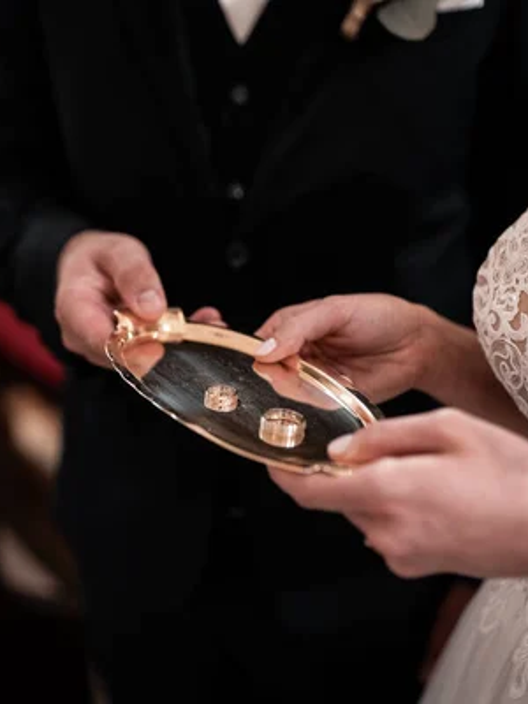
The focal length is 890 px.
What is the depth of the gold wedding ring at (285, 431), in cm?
58.4
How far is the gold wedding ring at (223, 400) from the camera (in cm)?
62.4
